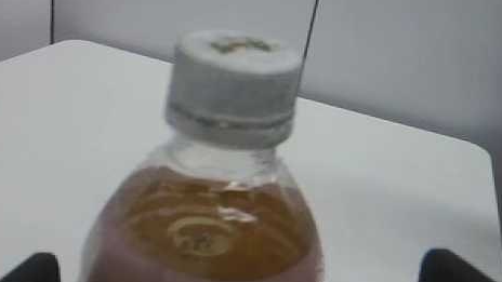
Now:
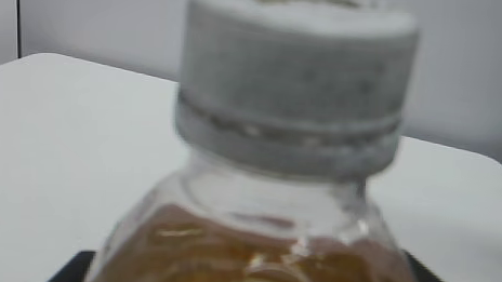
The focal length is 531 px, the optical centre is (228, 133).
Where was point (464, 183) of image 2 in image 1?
[448, 166]
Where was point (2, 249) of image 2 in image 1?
[42, 206]
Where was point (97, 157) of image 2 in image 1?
[120, 133]
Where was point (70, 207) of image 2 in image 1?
[97, 175]
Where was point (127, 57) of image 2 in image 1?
[149, 44]
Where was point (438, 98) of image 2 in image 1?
[433, 89]
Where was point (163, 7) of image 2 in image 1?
out of view
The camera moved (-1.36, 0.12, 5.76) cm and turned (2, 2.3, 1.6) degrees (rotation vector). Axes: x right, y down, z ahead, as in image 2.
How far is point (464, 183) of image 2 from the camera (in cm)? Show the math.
In image 1: (448, 166)
Lens distortion: small
Corrected for the turn = (448, 166) rotated by (-2, -2.3, -1.6) degrees = (425, 178)
Disparity in x = 425 - 464 = -39 px
Pixels from centre = 425 - 228 = 197 px
Depth = (focal length · move right - pixels from centre · move ahead) / disparity = (531 · (-1.36) - 197 · 5.76) / (-39) = (-722.16 - 1134.72) / (-39) = -1856.88 / (-39) = 47.6 cm
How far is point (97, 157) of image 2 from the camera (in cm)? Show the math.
In image 1: (120, 133)
Lens distortion: small
Corrected for the turn = (120, 133) rotated by (-2, -2.3, -1.6) degrees = (98, 155)
Disparity in y = 155 - 157 = -2 px, too small to triangulate
Depth by eye ≈ 42.6 cm
